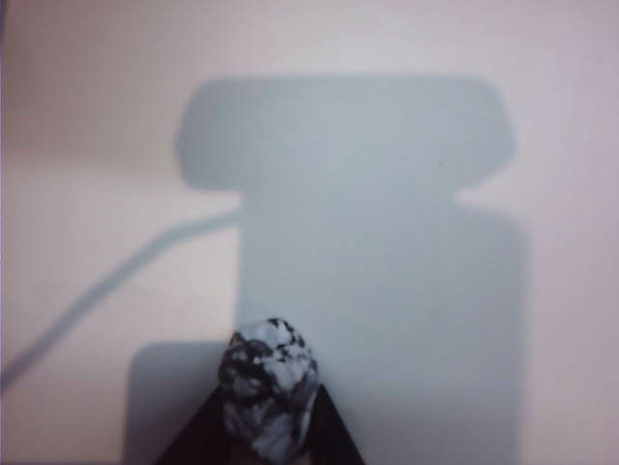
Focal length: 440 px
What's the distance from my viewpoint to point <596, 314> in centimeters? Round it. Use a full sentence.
The picture puts point <596, 314> at a depth of 11 cm.
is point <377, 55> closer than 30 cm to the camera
Yes.
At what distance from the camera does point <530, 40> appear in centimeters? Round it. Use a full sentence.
The camera sees point <530, 40> at a depth of 11 cm.
